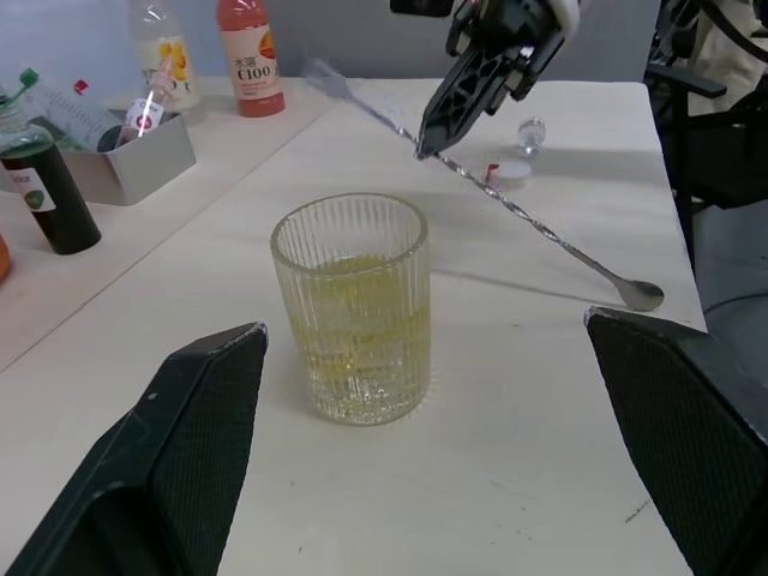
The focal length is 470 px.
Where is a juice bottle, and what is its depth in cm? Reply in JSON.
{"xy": [244, 23], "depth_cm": 56.7}
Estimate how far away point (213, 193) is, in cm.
45.6
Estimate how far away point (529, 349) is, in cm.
26.4
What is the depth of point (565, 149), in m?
0.473
